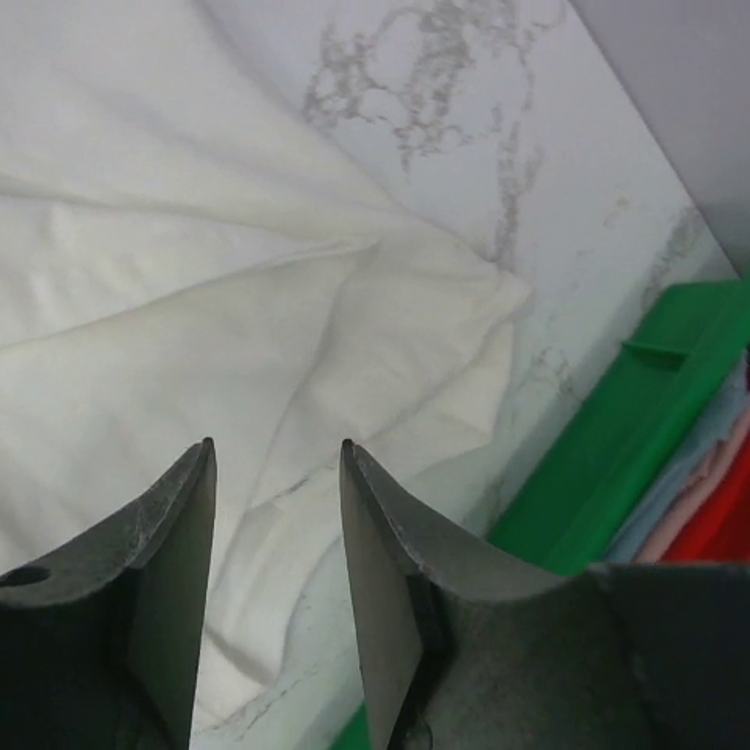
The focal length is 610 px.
**Question:** If the marble at column 486, row 110 is the target, is a leftward correction in the camera view the wrong move?
a) yes b) no
**Answer:** a) yes

**Question:** Right or left: which direction should I push the green tray at column 588, row 483 to widen its gap from the photo's centre line?
a) right b) left
**Answer:** a) right

